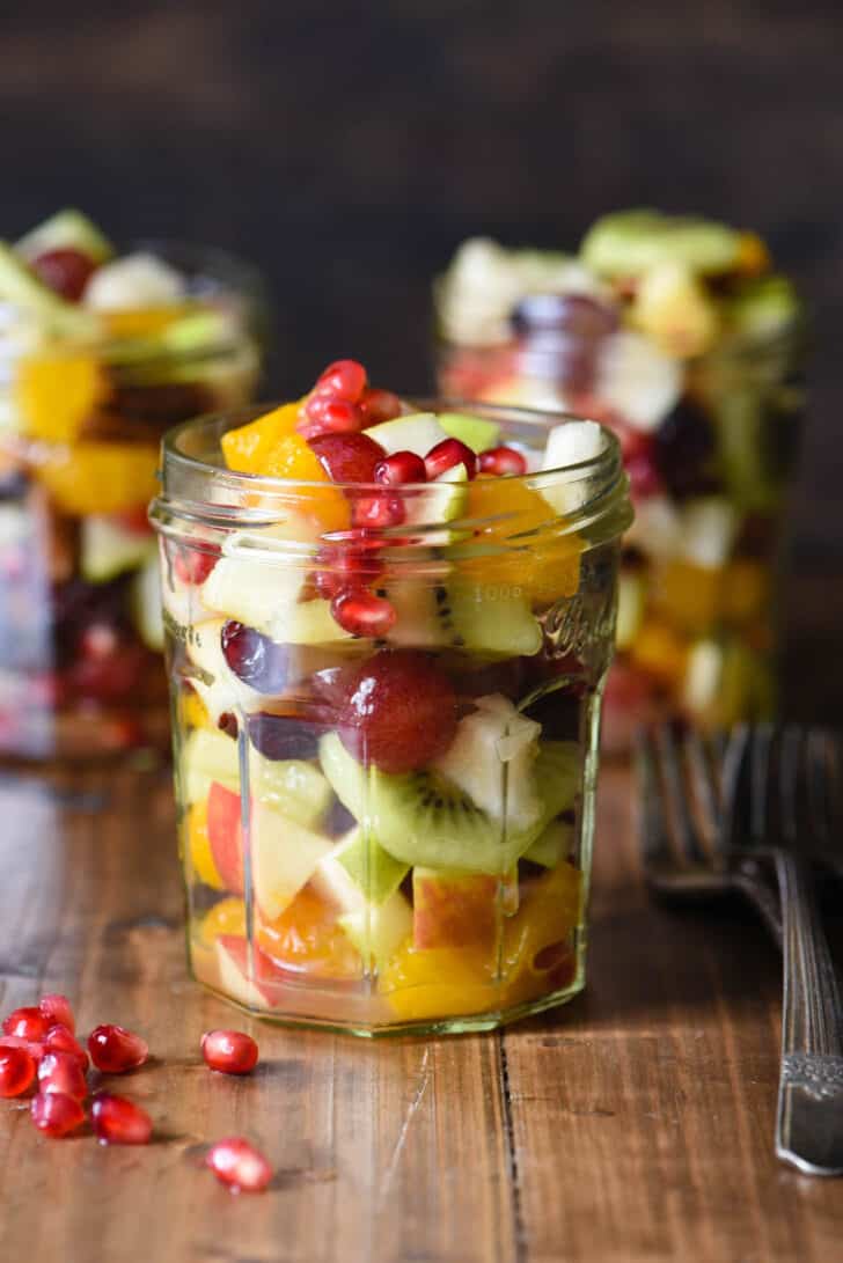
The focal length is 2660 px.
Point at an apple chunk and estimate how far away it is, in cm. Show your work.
Position in the image: (281, 858)
Endpoints: (275, 919), (285, 816)
Size in the image = sqrt((285 - 275)^2 + (919 - 816)^2) = 103 px
Real size: about 1.9 cm
Depth = focal length * real size / size in the image = 2660 * 1.9 / 103 = 49.1 cm
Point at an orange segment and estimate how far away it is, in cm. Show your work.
Position in the image: (513, 537)
Endpoints: (475, 479), (563, 595)
Size in the image = sqrt((563 - 475)^2 + (595 - 479)^2) = 146 px
Real size: about 2.5 cm
Depth = focal length * real size / size in the image = 2660 * 2.5 / 146 = 45.5 cm
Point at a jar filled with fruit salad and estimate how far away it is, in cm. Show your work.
Position in the image: (389, 704)
Endpoints: (385, 390), (389, 1032)
Size in the image = sqrt((389 - 385)^2 + (1032 - 390)^2) = 642 px
Real size: about 11.3 cm
Depth = focal length * real size / size in the image = 2660 * 11.3 / 642 = 46.8 cm
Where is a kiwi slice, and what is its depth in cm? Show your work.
Position in the image: (446, 808)
Endpoints: (337, 795), (567, 808)
Size in the image = sqrt((567 - 337)^2 + (808 - 795)^2) = 230 px
Real size: about 4.0 cm
Depth = focal length * real size / size in the image = 2660 * 4.0 / 230 = 46.3 cm
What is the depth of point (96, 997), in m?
0.499
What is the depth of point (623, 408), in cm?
60.2
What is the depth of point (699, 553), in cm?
62.1
